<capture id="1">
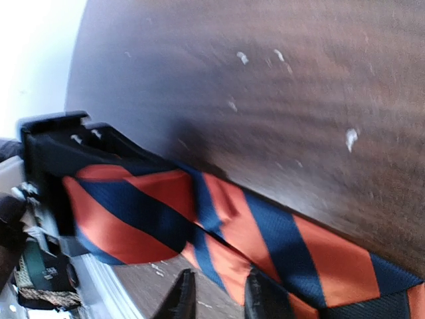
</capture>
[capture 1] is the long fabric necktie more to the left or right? left
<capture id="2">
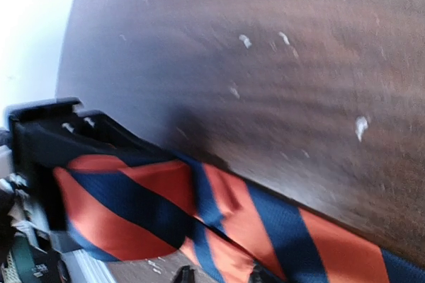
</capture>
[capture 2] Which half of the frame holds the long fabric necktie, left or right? left
